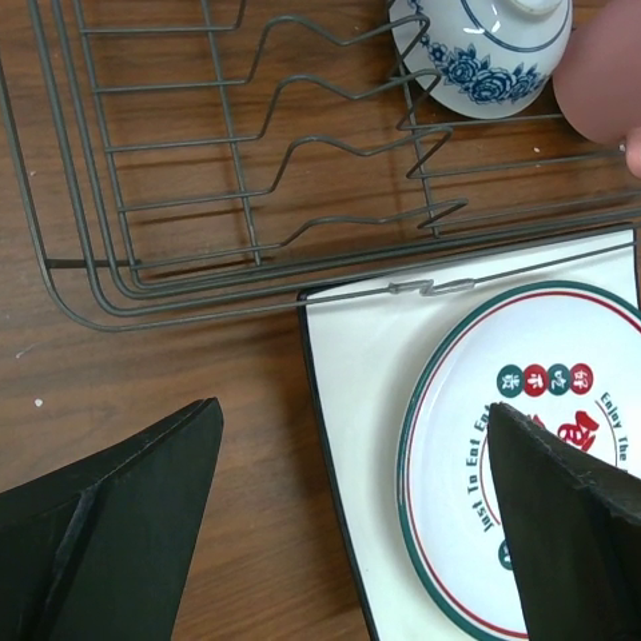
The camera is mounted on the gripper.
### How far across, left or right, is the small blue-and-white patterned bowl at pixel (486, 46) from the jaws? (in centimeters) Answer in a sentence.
The left/right displacement of the small blue-and-white patterned bowl at pixel (486, 46) relative to the tool tip is 6.8 cm to the right.

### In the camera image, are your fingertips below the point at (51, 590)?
No.

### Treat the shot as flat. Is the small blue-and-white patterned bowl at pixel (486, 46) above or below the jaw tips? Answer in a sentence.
The small blue-and-white patterned bowl at pixel (486, 46) appears above the jaw tips in the shot.

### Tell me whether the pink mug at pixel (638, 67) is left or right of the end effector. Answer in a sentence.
The side of the gripper that the pink mug at pixel (638, 67) is on is the right.

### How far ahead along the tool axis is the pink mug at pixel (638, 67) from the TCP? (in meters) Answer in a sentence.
The approach-axis offset between the TCP and the pink mug at pixel (638, 67) is 0.227 m.

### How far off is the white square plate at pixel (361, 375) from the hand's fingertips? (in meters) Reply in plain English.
Straight-line range from the fingertips to the white square plate at pixel (361, 375): 0.105 m.

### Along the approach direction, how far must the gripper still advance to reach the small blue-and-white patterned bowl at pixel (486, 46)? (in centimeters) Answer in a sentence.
The approach depth from the fingertips to the small blue-and-white patterned bowl at pixel (486, 46) is about 22.3 cm.

